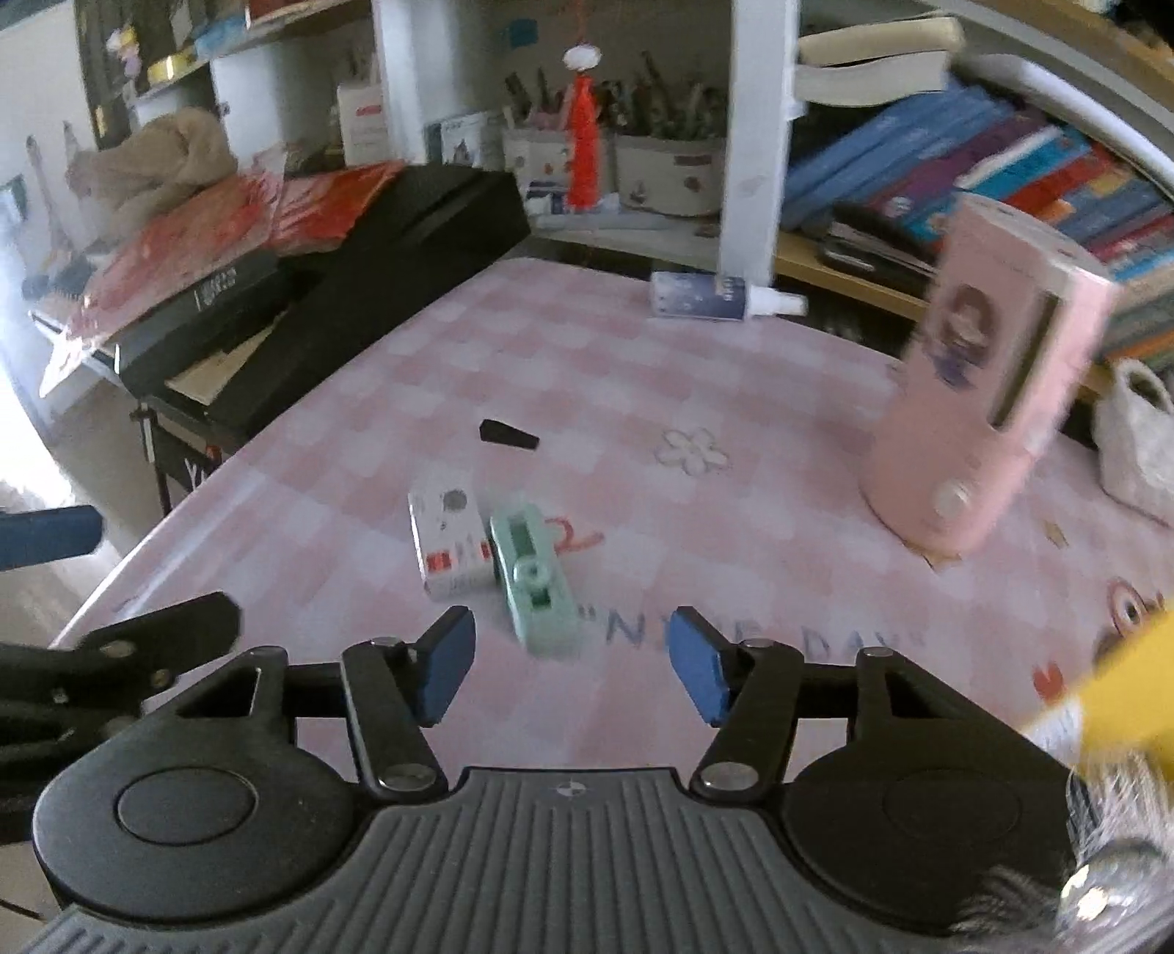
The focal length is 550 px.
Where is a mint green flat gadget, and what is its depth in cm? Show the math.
Pixel: (539, 583)
Endpoints: (505, 591), (563, 573)
Apparent size = √((563 − 505)² + (591 − 573)²) = 61 px
True size ≈ 2.4 cm
Distance from the camera = focal length × true size / apparent size = 550 × 2.4 / 61 = 21.6 cm
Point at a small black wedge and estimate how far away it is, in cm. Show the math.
Pixel: (508, 434)
Endpoints: (479, 428), (539, 442)
Apparent size = √((539 − 479)² + (442 − 428)²) = 62 px
True size ≈ 3.4 cm
Distance from the camera = focal length × true size / apparent size = 550 × 3.4 / 62 = 30.2 cm
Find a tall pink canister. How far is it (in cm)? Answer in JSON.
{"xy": [983, 411], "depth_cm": 17.6}
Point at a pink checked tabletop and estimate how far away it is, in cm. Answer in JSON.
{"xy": [734, 558], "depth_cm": 24.1}
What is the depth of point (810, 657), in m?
0.20
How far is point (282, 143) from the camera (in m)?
0.72
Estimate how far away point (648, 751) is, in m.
0.18
